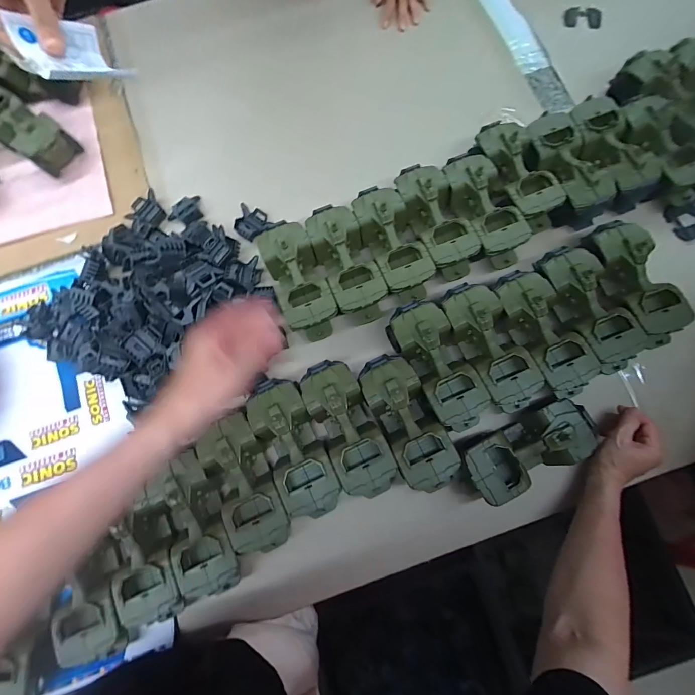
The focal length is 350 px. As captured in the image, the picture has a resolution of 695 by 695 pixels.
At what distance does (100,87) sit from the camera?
69.5cm

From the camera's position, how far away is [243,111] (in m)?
0.768

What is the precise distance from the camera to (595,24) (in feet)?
2.181

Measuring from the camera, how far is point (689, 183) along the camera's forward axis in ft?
1.681

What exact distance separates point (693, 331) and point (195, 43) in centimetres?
97.3

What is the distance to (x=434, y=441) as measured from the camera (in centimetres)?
48.8

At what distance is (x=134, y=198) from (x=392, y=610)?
3.626 feet

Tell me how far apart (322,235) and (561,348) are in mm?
385

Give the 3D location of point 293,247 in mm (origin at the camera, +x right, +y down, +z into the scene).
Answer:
(-82, -150, 530)

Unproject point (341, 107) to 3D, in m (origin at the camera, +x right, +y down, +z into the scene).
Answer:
(-0.012, -0.515, 0.758)

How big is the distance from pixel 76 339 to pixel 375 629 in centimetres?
96.2

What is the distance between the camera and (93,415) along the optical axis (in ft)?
1.838

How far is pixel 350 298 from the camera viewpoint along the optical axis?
0.520 metres

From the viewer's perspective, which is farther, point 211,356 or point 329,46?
point 329,46

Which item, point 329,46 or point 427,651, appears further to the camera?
point 427,651

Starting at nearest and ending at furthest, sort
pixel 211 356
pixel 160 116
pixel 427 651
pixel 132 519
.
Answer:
pixel 211 356, pixel 132 519, pixel 160 116, pixel 427 651

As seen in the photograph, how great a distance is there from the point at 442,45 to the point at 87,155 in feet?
2.342

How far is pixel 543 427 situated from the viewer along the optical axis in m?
0.469

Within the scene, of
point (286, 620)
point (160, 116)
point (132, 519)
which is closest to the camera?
point (132, 519)

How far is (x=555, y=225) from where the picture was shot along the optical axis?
0.591 metres

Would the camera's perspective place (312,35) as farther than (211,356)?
Yes

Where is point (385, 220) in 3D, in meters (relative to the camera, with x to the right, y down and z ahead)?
(0.057, -0.192, 0.534)

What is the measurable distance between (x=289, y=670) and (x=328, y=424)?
29.1cm
